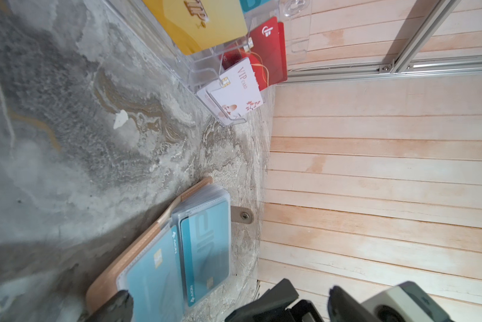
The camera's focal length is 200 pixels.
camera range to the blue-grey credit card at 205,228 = 18 cm.
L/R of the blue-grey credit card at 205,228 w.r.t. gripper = Left.
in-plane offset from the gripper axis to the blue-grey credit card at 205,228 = Left by 2 cm; down by 3 cm.
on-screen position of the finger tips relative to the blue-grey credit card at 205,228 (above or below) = Below.
